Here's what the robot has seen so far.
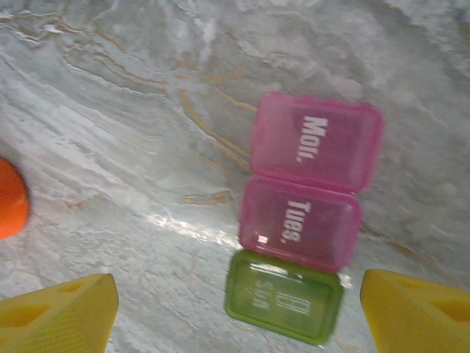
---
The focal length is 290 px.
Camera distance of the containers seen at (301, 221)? About 99 millimetres
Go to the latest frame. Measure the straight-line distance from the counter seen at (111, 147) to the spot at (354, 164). About 114 millimetres
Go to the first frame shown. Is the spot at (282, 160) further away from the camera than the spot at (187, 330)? No
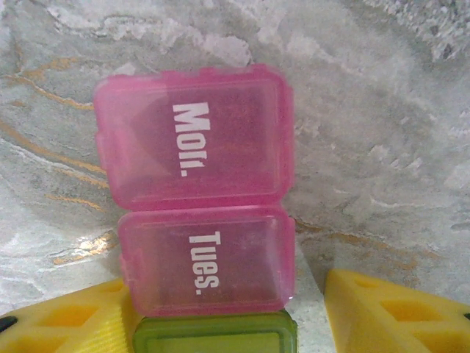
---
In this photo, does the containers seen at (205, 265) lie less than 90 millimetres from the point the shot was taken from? Yes
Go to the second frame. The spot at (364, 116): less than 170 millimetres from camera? Yes
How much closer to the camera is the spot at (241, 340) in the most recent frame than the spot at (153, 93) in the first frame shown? 62 millimetres
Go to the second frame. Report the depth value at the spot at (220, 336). About 69 millimetres
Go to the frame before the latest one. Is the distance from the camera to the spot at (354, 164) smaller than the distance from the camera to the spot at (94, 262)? Yes
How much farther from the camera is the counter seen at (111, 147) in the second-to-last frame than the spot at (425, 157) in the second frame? 61 millimetres
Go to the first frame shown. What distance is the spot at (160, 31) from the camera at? About 125 millimetres
